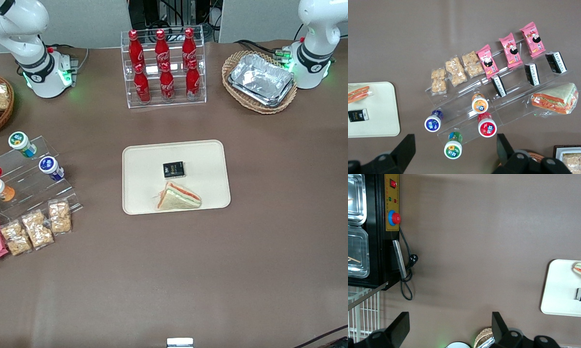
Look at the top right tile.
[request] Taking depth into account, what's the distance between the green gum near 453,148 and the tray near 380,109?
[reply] 44.3 cm
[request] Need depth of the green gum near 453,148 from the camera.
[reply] Somewhere near 43.0 cm.
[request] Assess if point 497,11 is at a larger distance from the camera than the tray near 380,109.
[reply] no
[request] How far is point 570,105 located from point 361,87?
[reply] Around 82.1 cm, point to point.
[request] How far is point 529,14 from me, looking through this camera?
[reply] It's about 57.3 cm away.
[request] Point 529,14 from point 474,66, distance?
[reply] Looks like 31.3 cm.
